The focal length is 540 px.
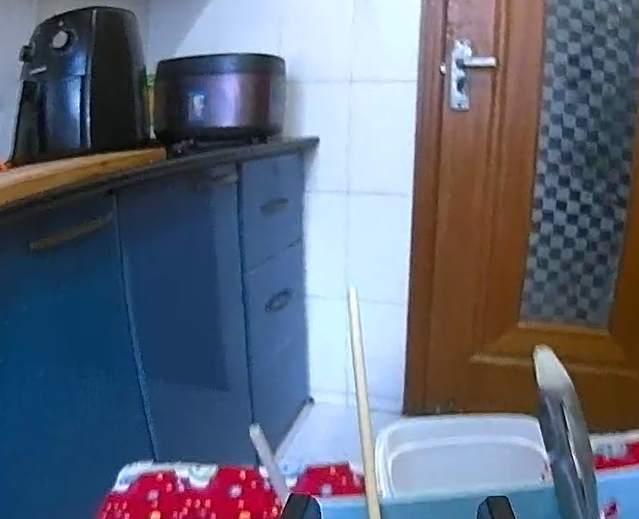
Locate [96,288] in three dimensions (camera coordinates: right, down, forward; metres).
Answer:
(-0.295, 0.027, 0.668)

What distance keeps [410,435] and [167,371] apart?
0.58 meters

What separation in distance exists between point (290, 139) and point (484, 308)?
26.14 inches

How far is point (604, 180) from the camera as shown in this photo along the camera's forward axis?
3.951 ft

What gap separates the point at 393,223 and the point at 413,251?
92 millimetres

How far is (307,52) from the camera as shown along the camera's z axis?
1.36m

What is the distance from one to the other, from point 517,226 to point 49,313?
108.8cm

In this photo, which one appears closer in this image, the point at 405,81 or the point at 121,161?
the point at 121,161

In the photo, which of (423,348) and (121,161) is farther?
(423,348)

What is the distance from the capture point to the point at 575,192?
1.23 m

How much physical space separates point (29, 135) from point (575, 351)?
4.526 ft

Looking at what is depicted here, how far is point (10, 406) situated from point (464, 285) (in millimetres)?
1120

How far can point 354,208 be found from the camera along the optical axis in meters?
1.43

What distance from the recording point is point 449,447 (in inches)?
14.12

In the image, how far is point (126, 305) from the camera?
2.414 feet

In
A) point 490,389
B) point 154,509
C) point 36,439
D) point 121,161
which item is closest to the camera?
point 154,509

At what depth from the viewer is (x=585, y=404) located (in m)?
1.34

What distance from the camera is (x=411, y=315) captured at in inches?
56.32

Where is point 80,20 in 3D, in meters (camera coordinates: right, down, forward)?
(-0.427, -0.436, 0.814)

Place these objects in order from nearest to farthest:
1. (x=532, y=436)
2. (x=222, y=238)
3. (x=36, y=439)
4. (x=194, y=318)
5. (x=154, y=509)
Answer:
(x=532, y=436)
(x=154, y=509)
(x=36, y=439)
(x=194, y=318)
(x=222, y=238)

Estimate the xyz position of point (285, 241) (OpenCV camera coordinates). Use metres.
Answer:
(-0.085, -0.045, 1.337)

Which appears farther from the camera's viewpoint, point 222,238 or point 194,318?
point 222,238

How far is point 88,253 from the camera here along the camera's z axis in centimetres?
64.8
